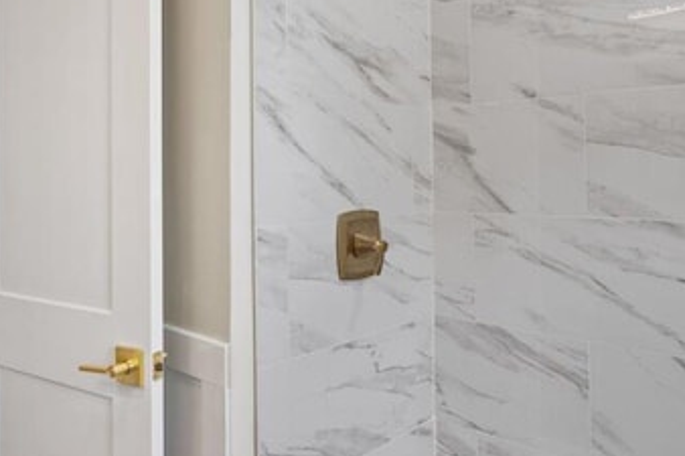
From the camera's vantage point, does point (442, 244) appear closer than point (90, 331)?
No

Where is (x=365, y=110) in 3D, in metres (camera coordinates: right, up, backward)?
(0.05, 0.30, -1.72)

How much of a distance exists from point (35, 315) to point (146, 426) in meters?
0.44

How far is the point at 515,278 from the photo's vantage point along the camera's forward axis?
5.92ft

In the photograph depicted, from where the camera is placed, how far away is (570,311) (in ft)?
5.65

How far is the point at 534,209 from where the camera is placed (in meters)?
1.76

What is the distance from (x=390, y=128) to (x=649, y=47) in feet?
2.02

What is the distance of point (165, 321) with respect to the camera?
1.59 m

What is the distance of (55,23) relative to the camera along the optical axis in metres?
1.53

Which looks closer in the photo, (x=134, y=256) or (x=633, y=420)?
(x=134, y=256)

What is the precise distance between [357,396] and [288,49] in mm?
860

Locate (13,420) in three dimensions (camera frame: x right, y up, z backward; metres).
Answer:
(-0.84, -0.49, -1.68)

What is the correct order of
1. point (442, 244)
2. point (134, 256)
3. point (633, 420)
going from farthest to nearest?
1. point (442, 244)
2. point (633, 420)
3. point (134, 256)

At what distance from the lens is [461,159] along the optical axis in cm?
188

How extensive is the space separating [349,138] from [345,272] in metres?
0.33

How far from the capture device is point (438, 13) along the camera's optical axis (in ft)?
6.23

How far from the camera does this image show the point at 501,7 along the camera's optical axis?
1784 mm

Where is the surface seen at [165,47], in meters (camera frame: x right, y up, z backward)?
(-0.42, 0.43, -1.58)

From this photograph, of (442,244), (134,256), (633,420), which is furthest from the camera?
(442,244)

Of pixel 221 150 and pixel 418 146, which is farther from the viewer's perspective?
pixel 418 146

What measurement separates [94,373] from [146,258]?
0.30m

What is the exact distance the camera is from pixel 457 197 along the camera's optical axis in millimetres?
1901

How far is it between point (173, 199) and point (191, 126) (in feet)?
0.59
